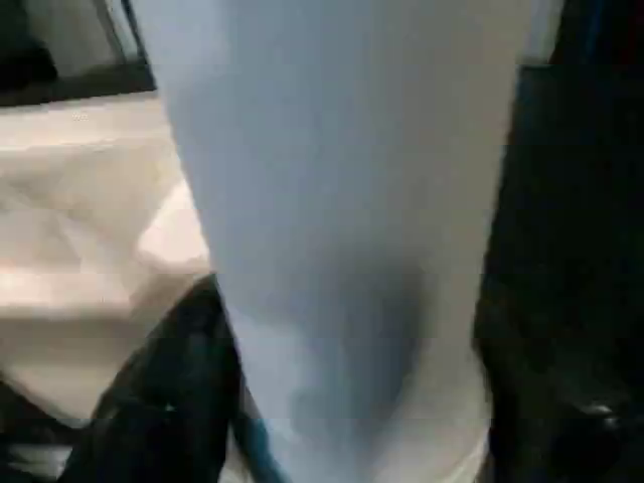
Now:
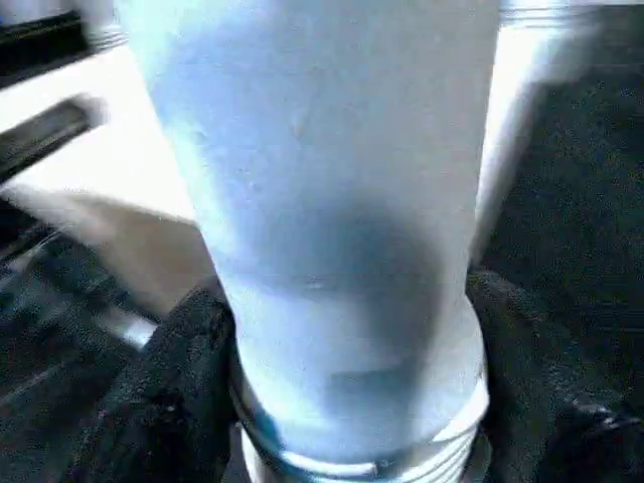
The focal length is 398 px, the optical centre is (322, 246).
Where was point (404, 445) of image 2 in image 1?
out of view
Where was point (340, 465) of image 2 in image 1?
out of view
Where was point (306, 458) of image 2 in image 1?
out of view
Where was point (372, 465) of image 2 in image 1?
out of view
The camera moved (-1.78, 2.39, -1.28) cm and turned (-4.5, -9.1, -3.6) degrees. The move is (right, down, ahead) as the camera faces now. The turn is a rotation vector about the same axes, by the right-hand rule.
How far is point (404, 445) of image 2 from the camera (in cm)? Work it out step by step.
In image 1: out of view, so can't triangulate
Depth ≈ 7.1 cm
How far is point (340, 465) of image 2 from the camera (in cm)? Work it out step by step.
In image 1: out of view, so can't triangulate
Depth ≈ 7.2 cm
